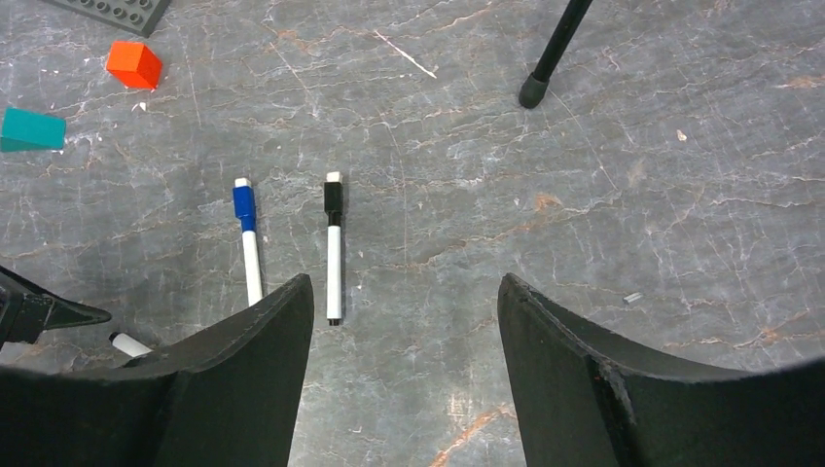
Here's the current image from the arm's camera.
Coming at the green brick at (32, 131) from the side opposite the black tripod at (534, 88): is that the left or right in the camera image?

left

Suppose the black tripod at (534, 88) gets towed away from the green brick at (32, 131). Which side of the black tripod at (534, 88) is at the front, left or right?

right

